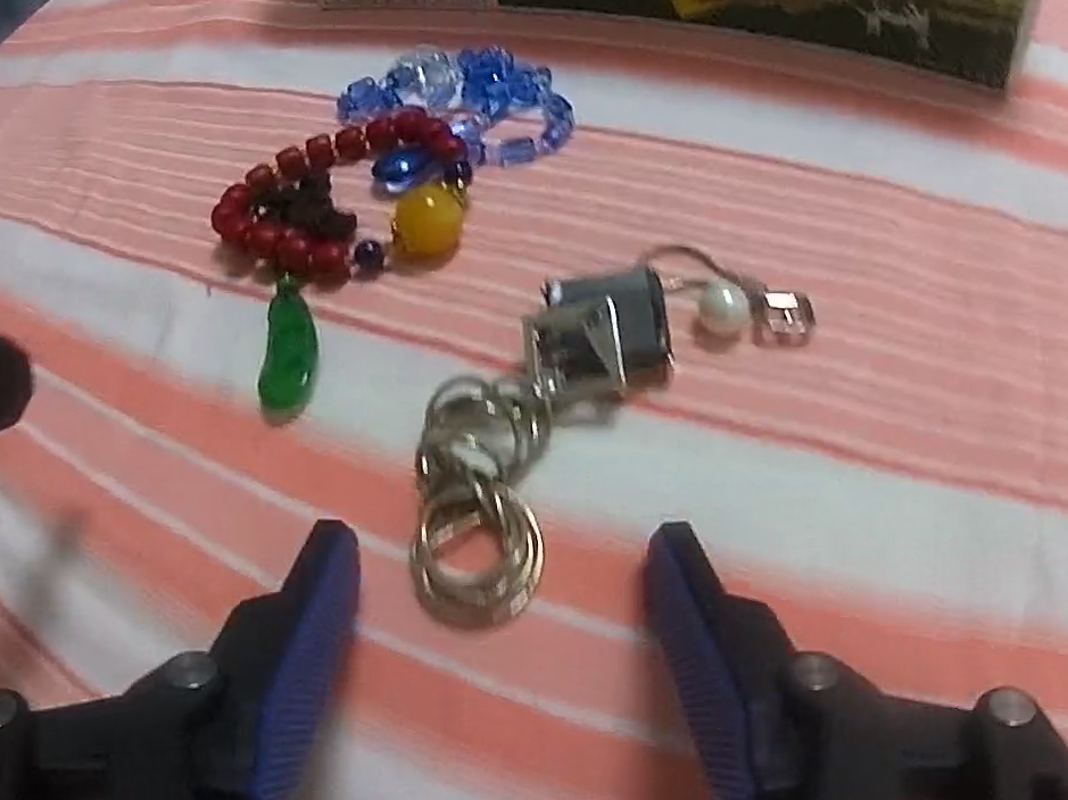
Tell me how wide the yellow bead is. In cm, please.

2

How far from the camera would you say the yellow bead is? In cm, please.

17

